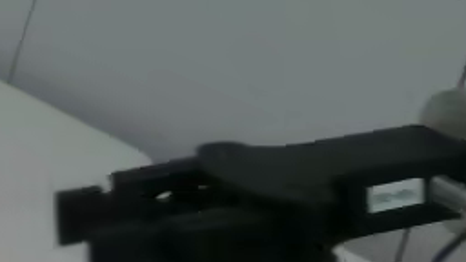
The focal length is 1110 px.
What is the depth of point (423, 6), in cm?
85.9
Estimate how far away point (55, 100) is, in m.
0.987
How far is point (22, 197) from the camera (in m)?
0.728
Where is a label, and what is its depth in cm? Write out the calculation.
Pixel: (390, 197)
Edge pixels: (367, 201), (423, 190)
Apparent size = sqrt((423 - 367)^2 + (201 - 190)^2) = 57 px
Real size: about 2.3 cm
Distance = focal length * real size / apparent size = 1110 * 2.3 / 57 = 44.8 cm
